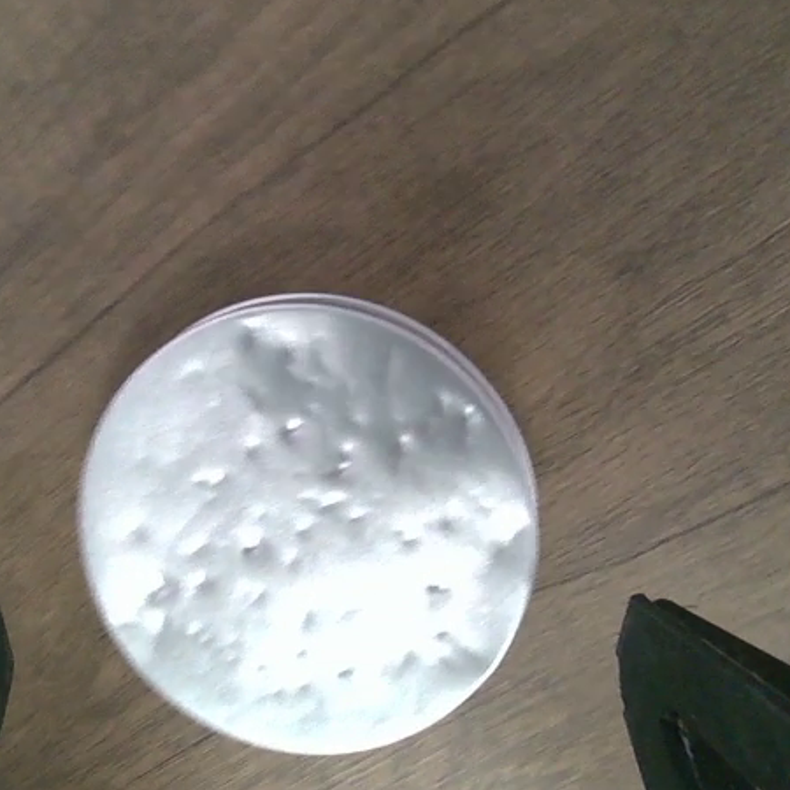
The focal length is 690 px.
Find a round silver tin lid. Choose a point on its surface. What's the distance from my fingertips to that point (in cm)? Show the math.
Where the fingertips would meet: pixel (311, 643), depth ≈ 9.5 cm
Round silver tin lid: pixel (309, 511), depth ≈ 12.3 cm
Forward = object depth - fingertip depth = 12.3 - 9.5 = 2.8 cm
Right of the fingertips ≈ 0.0 cm
Down from the fingertips ≈ -1.4 cm
Total distance = √(forward² + right² + down²) = √(2.8² + 0.0² + (-1.4)²) = 3.1 cm
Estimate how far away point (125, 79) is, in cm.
13.0
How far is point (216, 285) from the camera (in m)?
0.13
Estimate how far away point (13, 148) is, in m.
0.14
